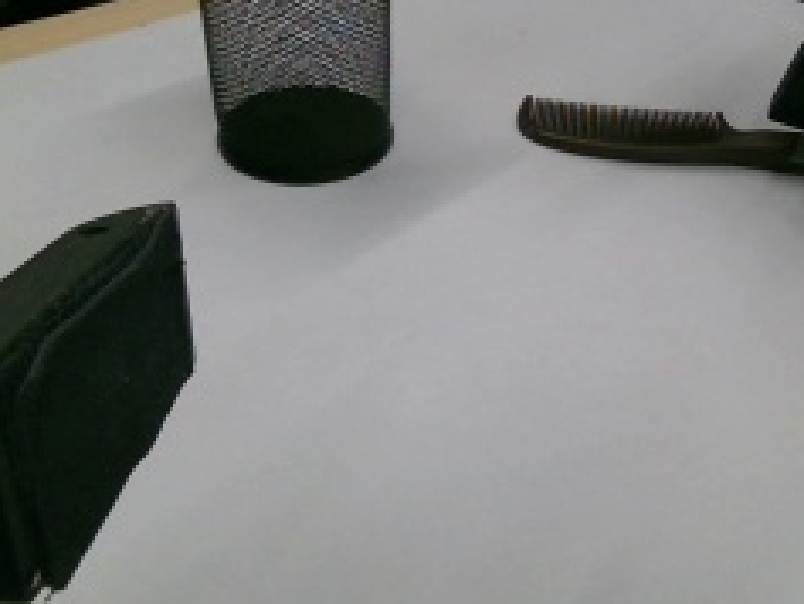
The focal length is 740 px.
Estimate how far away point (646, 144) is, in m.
0.364
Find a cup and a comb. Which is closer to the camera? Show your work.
Cup: at (276, 76), depth ≈ 29.6 cm
Comb: at (605, 130), depth ≈ 37.3 cm
Compare the depths: 29.6 < 37.3
Closer: cup
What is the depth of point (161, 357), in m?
0.087
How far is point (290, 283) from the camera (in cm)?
27.8
